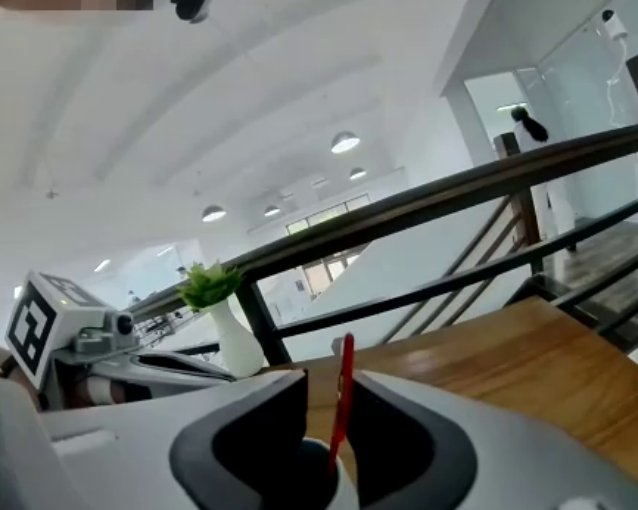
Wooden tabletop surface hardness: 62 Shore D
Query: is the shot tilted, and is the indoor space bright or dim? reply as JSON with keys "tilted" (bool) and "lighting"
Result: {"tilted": true, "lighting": "bright"}
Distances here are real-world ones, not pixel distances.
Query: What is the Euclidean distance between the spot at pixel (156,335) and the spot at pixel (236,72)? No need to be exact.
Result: 5.9 meters.
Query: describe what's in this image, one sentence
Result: A tilted wrist-camera view of gripper jaws around a thin red object above a white container, with a wooden surface, a potted plant, a dark railing and a bright white interior behind.
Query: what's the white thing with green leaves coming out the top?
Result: It's a small white vase with a green plant in it.
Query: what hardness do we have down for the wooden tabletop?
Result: 62 Shore D
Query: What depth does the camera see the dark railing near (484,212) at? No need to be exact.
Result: 1.8 meters.
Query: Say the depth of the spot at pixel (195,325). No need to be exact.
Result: 5.4 meters.
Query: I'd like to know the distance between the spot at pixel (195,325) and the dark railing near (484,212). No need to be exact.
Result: 6.5 meters.
